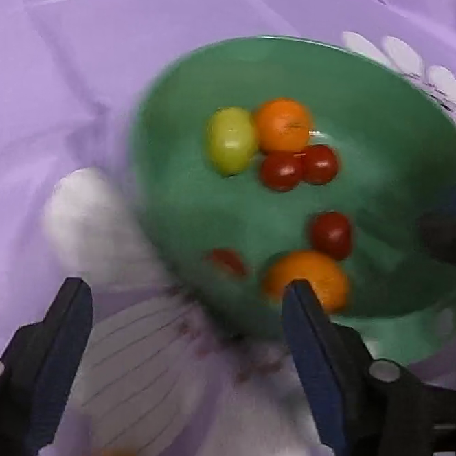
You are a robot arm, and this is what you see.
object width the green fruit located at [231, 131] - 3 cm.
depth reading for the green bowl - 27 cm.
